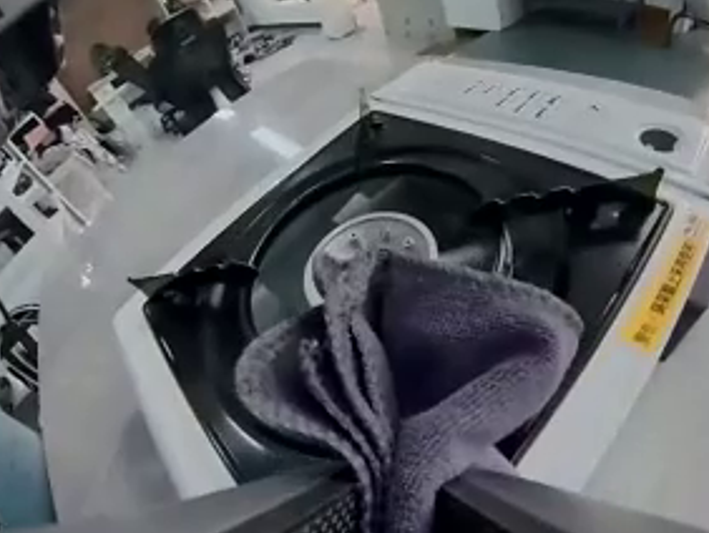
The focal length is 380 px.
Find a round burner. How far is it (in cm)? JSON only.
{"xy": [380, 232], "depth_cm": 18.8}
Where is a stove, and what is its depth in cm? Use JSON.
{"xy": [587, 194], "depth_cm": 15.6}
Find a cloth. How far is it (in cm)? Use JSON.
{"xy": [426, 360], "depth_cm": 9.6}
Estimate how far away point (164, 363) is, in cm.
17.7
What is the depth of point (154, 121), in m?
3.996
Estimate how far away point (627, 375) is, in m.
0.119
